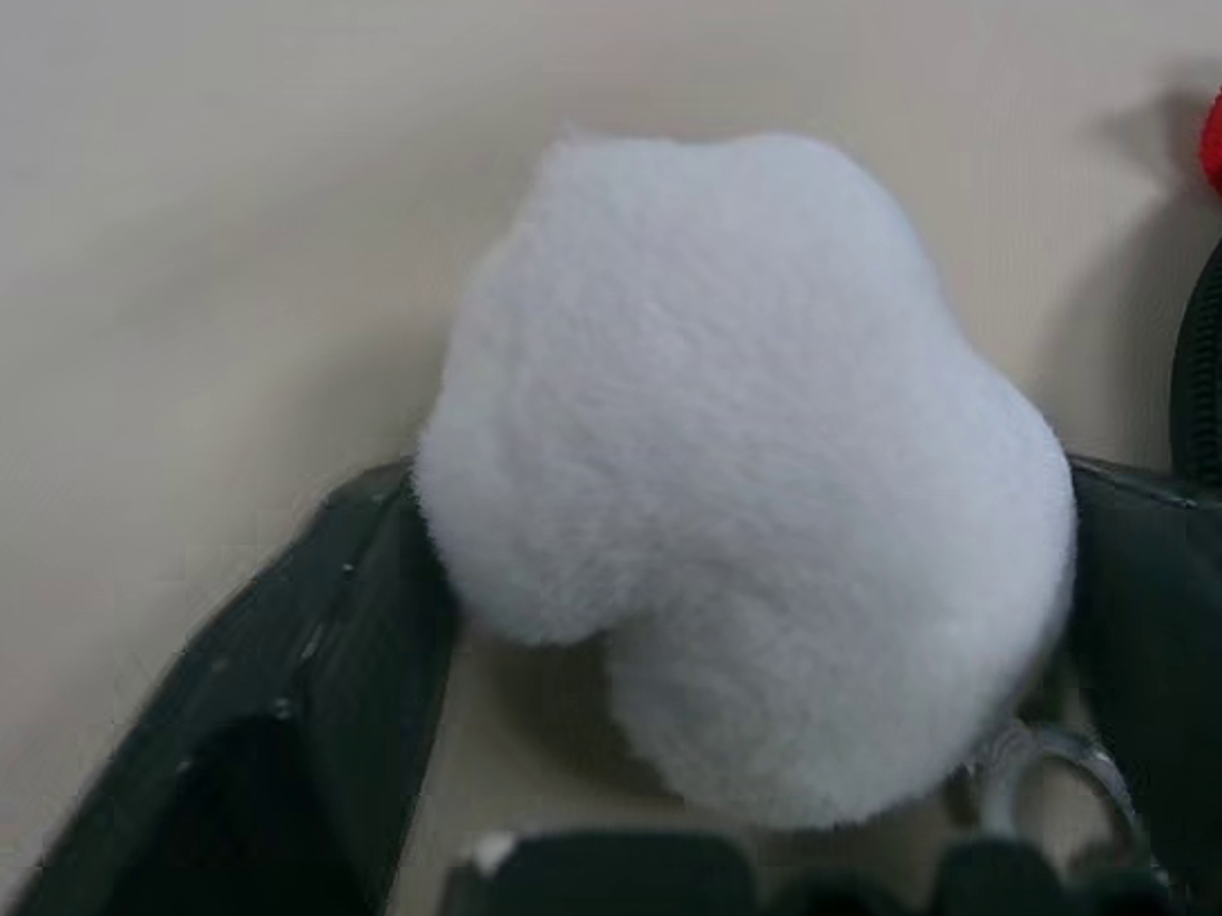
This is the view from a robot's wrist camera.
- What's the distance to the fluffy white pompom charm from the camera position, in inches? Reply in plain English.
- The fluffy white pompom charm sits about 2.7 inches away.
- How wide is the fluffy white pompom charm where the fingers would close on it, in inches? Reply in plain English.
- Close to 2.4 inches.
